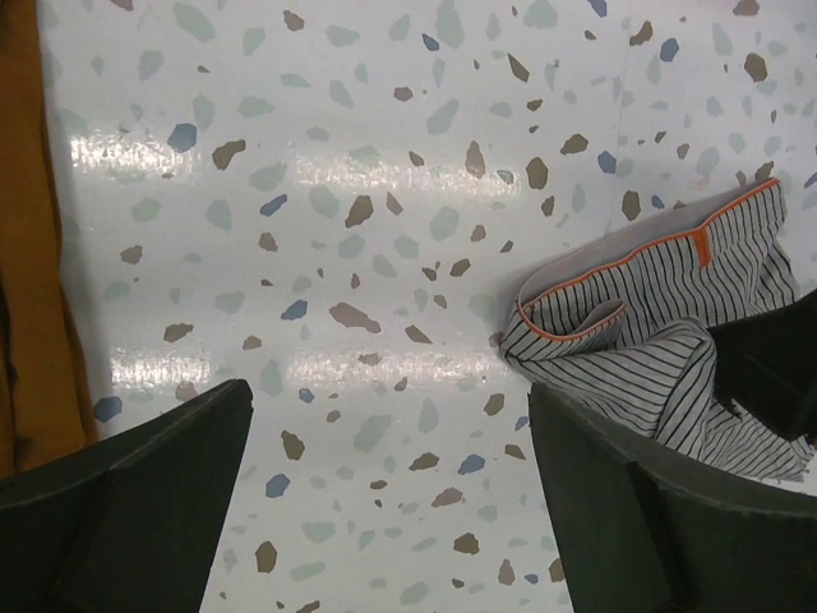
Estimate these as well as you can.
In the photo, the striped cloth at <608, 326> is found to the right of the gripper.
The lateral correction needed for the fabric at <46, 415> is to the left.
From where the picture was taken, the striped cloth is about 0.301 meters away.
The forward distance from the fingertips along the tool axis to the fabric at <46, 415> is 0.035 meters.
